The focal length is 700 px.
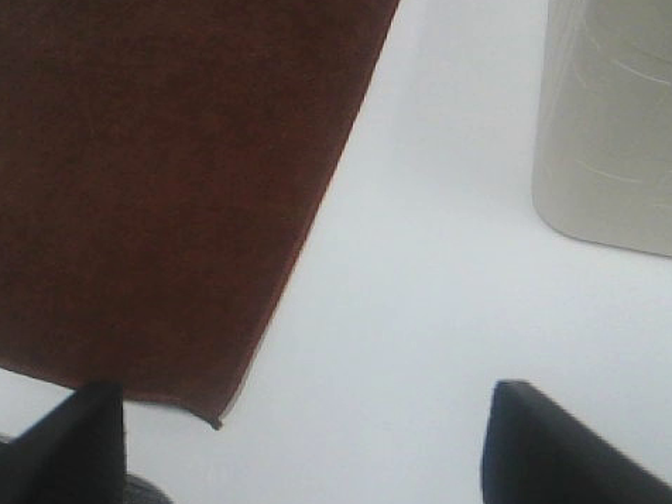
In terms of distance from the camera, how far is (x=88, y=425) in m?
0.099

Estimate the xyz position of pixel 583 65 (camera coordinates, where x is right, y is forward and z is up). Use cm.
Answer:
(11.4, 33.3, 8.6)

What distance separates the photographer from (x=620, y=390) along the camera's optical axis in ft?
1.249

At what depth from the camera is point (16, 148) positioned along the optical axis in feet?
1.541

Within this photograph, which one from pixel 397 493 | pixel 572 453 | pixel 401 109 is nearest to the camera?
pixel 572 453

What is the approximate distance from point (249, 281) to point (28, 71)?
246 millimetres

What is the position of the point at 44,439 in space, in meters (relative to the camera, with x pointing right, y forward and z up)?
(-0.038, 0.092, -0.025)

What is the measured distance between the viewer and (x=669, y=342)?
398 mm

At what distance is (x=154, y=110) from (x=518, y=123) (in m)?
0.253

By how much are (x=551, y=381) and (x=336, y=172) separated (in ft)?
0.601

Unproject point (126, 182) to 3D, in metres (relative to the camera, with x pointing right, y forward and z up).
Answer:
(-0.137, 0.457, 0.045)

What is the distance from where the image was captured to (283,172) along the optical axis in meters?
0.467

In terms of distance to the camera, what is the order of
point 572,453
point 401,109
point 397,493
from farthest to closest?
1. point 401,109
2. point 397,493
3. point 572,453

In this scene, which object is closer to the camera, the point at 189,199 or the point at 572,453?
the point at 572,453

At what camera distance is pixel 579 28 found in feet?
1.094

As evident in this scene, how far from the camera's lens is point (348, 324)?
1.302 ft

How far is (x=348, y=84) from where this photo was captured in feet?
1.696

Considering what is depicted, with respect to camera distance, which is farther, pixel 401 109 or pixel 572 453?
pixel 401 109

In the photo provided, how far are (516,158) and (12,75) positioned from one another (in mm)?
362

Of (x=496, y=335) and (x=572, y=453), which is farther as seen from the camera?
(x=496, y=335)

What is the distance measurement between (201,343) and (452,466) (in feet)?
0.493

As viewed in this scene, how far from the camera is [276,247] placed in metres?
0.434

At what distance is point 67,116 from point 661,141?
37.3 centimetres
